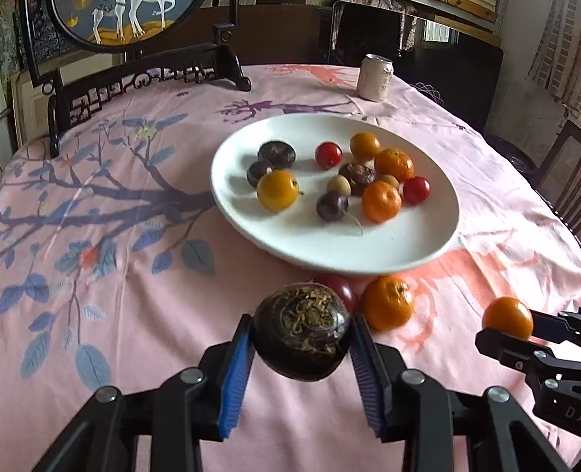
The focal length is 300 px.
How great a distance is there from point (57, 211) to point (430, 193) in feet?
1.419

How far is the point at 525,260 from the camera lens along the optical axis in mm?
255

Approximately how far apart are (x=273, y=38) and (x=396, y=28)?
53.4 cm

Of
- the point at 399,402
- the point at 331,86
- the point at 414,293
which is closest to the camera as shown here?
the point at 399,402

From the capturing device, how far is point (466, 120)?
127.4 centimetres

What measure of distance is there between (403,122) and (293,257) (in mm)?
366

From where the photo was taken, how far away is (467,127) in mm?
474

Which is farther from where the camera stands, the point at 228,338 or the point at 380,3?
the point at 380,3

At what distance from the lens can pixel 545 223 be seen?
0.300 meters

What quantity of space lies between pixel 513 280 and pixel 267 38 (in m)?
1.193

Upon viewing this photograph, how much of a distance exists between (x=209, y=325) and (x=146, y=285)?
0.064 metres

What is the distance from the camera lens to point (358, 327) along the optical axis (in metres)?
0.106

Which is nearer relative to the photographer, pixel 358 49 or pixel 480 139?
pixel 480 139

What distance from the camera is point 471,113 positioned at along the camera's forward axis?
4.099 feet

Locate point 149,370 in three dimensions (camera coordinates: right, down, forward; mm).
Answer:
(-97, 90, 167)

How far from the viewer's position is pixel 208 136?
0.363 m

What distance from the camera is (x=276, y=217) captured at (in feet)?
0.872

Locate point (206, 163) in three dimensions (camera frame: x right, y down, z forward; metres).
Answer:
(-0.098, -0.084, 0.324)

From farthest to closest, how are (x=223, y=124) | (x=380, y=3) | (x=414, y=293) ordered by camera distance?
(x=380, y=3) → (x=223, y=124) → (x=414, y=293)

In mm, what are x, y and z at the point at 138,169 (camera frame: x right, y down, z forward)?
(-187, -82, 320)

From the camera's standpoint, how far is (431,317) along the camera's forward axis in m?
0.212

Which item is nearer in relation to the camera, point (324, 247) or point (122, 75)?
point (324, 247)

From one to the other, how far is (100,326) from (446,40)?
1560 mm
